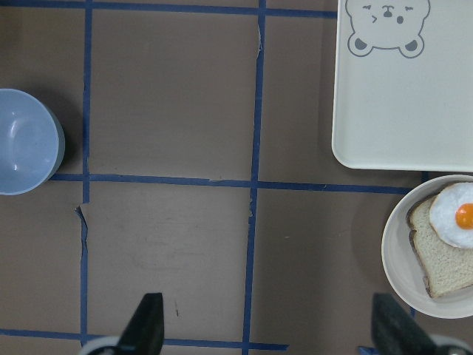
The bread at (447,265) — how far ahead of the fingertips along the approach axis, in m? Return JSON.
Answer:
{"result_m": 0.306}
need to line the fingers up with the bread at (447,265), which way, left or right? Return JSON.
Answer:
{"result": "right"}
